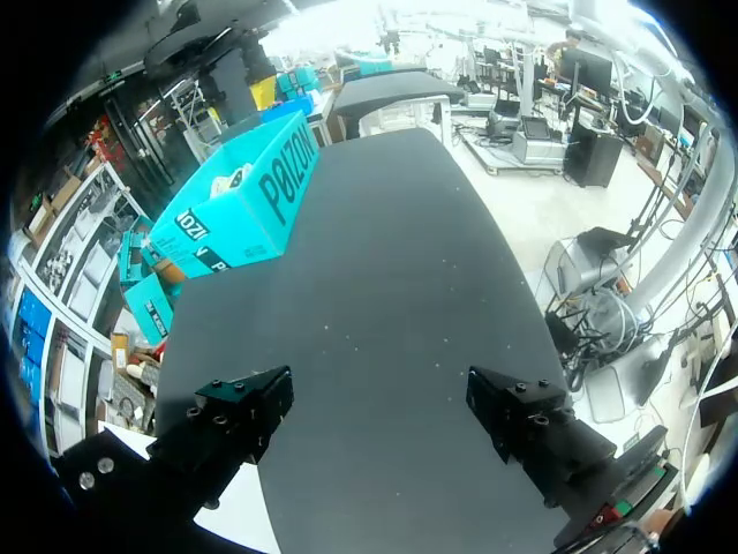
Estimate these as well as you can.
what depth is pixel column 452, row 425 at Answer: 22.5 centimeters
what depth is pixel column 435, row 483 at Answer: 19.2 centimeters
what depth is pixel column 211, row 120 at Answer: 226.1 centimeters
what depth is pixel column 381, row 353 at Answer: 28.6 centimeters
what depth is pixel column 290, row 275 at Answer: 38.1 centimeters
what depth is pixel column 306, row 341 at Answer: 31.2 centimeters
